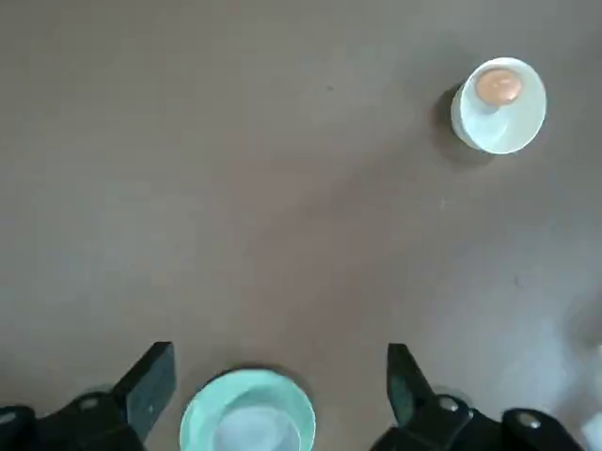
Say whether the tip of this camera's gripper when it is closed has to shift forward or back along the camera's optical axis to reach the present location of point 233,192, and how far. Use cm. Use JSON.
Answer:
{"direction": "forward", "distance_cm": 31.9}

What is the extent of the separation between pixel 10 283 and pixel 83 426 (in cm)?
48.1

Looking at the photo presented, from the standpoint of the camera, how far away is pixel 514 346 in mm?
564

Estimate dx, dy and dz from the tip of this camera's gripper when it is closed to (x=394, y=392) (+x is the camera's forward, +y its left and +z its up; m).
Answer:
(-0.028, -0.041, -0.007)

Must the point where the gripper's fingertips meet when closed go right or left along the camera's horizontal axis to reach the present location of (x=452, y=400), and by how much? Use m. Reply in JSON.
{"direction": "right", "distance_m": 0.048}

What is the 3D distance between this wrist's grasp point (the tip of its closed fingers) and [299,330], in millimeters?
367

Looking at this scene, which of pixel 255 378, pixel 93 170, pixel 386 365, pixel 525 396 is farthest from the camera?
pixel 525 396

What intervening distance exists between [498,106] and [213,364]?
522mm

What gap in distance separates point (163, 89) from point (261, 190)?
171 millimetres

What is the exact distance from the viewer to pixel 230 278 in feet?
1.604

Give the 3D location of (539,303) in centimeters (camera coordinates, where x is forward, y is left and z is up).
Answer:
(56.1, -36.7, -11.4)

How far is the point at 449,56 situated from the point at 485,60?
5.4 centimetres

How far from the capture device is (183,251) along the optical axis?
1.561 ft

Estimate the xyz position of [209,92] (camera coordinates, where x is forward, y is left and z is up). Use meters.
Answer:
(0.455, 0.117, 0.173)

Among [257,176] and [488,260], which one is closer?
[257,176]

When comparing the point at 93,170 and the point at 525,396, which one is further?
the point at 525,396

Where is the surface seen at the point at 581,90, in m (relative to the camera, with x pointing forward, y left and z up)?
(0.526, -0.406, 0.204)

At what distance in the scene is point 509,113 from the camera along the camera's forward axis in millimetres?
497

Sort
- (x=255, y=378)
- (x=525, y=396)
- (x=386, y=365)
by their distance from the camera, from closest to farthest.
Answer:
(x=255, y=378), (x=386, y=365), (x=525, y=396)

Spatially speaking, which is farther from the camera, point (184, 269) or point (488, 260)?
point (488, 260)

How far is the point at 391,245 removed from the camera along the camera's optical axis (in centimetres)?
51.5

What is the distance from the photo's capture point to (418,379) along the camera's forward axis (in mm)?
111

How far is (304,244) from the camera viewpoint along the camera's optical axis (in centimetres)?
49.7

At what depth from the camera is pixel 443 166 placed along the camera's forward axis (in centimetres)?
51.0

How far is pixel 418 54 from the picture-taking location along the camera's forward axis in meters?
0.485

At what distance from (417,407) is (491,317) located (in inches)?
20.53

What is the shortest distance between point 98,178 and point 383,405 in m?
0.507
